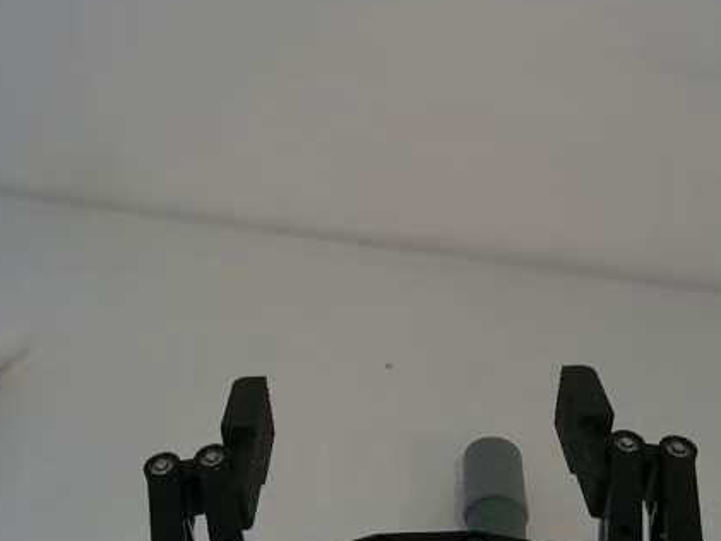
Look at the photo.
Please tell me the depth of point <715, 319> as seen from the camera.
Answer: 0.452 metres.
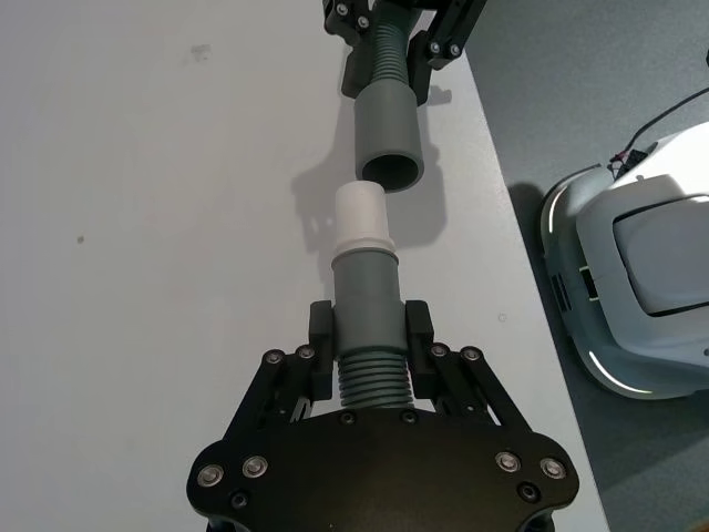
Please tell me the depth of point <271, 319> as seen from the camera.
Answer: 0.278 metres.
